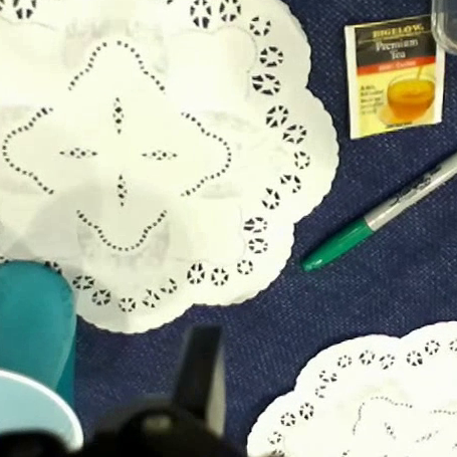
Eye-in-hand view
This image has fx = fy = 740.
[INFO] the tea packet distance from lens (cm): 41
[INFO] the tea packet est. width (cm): 6
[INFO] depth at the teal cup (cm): 37
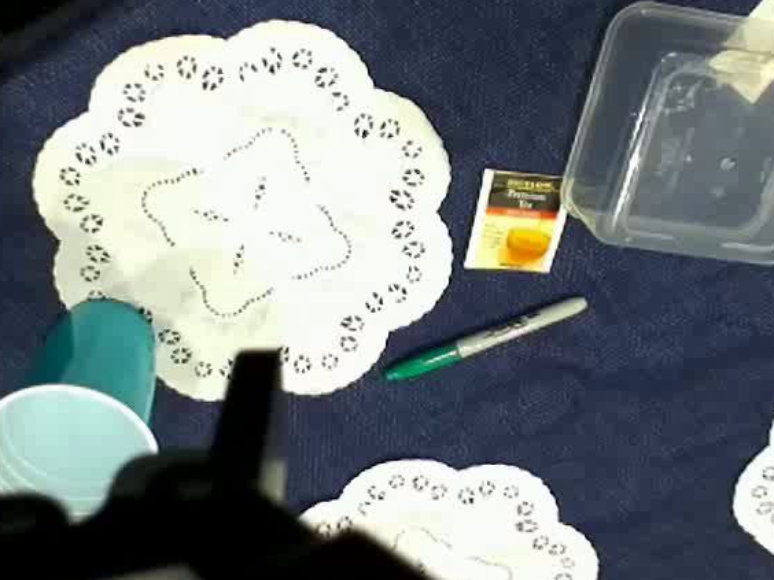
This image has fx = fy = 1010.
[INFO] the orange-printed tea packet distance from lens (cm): 61
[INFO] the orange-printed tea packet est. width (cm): 5
